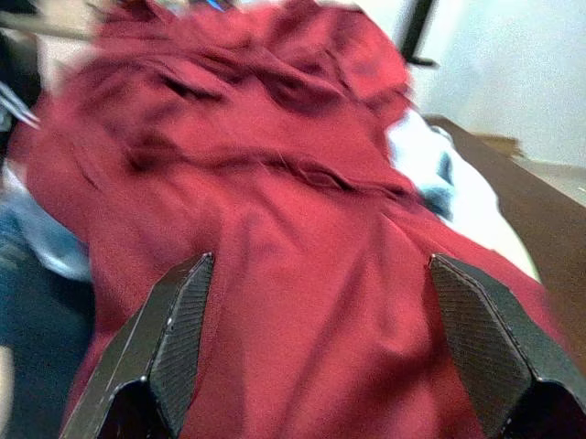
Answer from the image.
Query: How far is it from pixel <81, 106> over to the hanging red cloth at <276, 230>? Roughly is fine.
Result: That's roughly 120 millimeters.
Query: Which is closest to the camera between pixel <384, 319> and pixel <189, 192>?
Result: Looks like pixel <384, 319>.
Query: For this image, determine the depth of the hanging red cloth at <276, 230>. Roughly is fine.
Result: About 124 millimeters from the camera.
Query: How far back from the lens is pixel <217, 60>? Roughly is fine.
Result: About 206 millimeters from the camera.
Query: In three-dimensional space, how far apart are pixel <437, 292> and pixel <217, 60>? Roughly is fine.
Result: Looks like 168 millimeters.
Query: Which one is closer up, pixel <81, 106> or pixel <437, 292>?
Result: Pixel <437, 292>, I think.
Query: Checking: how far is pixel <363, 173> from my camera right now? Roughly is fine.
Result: I'd estimate 155 millimeters.
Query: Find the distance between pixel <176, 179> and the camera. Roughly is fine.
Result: 133 millimeters from the camera.
